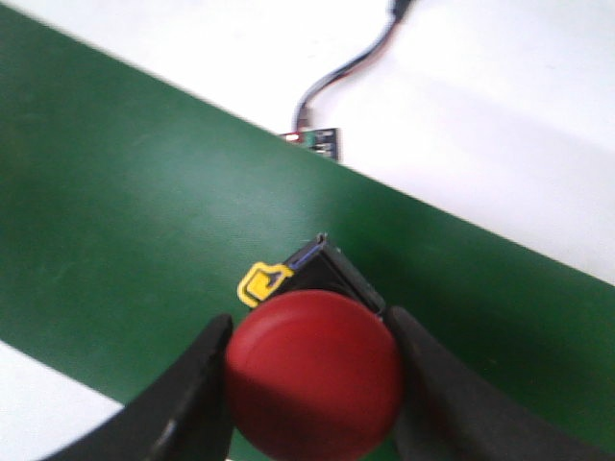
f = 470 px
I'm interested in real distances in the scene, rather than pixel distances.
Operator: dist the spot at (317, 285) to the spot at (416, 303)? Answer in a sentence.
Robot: The spot at (317, 285) and the spot at (416, 303) are 4.5in apart.
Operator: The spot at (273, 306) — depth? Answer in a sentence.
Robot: Relative to the camera, the spot at (273, 306) sits at a depth of 3.7in.
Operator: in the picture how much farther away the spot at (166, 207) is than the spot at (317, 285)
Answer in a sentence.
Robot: The distance from the camera to the spot at (166, 207) exceeds that to the spot at (317, 285) by 4.6in.
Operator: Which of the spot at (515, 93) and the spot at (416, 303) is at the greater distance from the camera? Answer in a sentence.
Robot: As for the spot at (515, 93) and the spot at (416, 303), the farther away is the spot at (515, 93).
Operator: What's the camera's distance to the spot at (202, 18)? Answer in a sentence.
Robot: The range from the camera to the spot at (202, 18) is 11.7in.
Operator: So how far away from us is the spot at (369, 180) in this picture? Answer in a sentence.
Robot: Along the camera's viewing axis, the spot at (369, 180) is 8.6in out.
